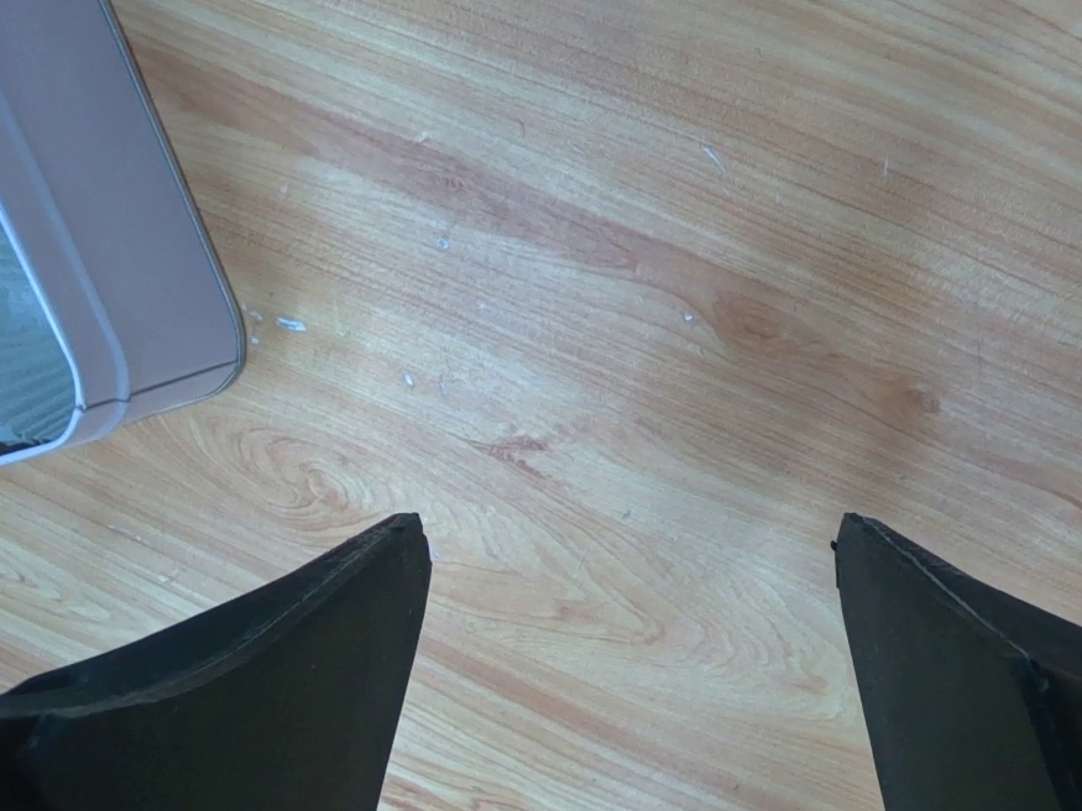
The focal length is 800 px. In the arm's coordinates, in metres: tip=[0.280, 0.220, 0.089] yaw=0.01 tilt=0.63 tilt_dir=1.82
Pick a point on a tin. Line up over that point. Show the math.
Tin: at (149, 240)
Spot straight below the gripper: (677, 435)
Offset right in the image ≈ -0.135 m
Offset up in the image ≈ 0.053 m
Image right, in the arm's axes = (cos(yaw), sin(yaw)) = (cos(0.01), sin(0.01)) = (1.000, 0.010)
Image up, in the arm's axes = (-sin(yaw), cos(yaw)) = (-0.010, 1.000)
Move = offset right × image right + offset up × image up = -0.135 × (1.000, 0.010) + 0.053 × (-0.010, 1.000) = (-0.136, 0.052) m
Target = tip + move = (0.280, 0.220) + (-0.136, 0.052) = (0.144, 0.272) m
Distance to move = √((-0.136)² + 0.052²) = 0.146 m
Lined up to begin with (within 0.02 m)? 0.146 ≥ 0.02, so no
